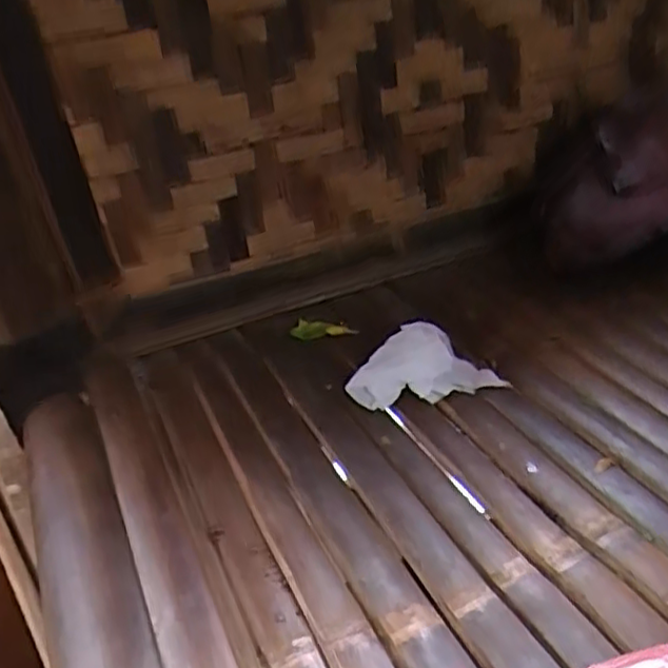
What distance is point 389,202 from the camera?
67.7 centimetres

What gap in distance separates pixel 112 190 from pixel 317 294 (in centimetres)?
20.6

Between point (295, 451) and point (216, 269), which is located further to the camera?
point (216, 269)

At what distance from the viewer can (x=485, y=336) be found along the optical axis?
0.568m

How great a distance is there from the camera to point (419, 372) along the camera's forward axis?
0.514 m

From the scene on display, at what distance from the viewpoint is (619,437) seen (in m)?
0.448

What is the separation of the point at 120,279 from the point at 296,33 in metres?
0.246

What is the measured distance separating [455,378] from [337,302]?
18.5 centimetres

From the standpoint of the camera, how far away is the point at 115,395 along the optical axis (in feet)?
1.777

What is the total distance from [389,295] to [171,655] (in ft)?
1.336

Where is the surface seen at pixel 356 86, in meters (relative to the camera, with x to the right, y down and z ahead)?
(0.019, -0.211, 0.600)

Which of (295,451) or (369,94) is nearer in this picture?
(295,451)

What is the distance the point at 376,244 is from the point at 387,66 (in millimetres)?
163

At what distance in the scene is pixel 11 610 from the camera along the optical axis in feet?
2.357

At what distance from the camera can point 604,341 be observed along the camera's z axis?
0.560 meters

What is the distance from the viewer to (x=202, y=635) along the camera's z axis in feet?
1.167

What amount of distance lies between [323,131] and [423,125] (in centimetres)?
10.0

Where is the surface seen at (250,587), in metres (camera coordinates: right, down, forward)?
(-0.045, 0.137, 0.379)

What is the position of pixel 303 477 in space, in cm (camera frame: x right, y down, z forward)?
(-1.9, 9.1, 44.3)

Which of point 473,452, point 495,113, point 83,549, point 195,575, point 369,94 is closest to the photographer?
point 195,575

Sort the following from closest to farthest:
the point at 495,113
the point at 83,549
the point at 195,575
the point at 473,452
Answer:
1. the point at 195,575
2. the point at 83,549
3. the point at 473,452
4. the point at 495,113

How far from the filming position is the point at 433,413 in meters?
0.494

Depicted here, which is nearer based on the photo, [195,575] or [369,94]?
[195,575]
